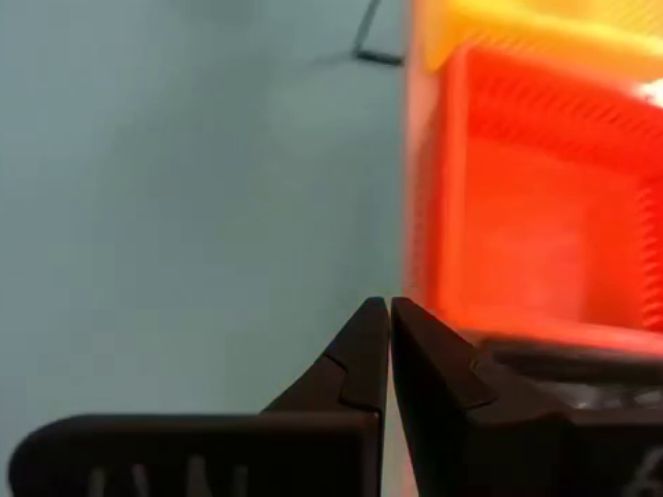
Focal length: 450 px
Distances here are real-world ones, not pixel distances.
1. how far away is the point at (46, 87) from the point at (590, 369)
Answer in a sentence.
The point at (590, 369) and the point at (46, 87) sit about 41 cm from each other.
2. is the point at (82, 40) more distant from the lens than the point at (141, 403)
yep
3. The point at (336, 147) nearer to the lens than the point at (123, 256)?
nope
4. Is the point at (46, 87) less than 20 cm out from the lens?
nope
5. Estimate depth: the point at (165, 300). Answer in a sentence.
From where the picture was taken, the point at (165, 300) is about 34 cm away.
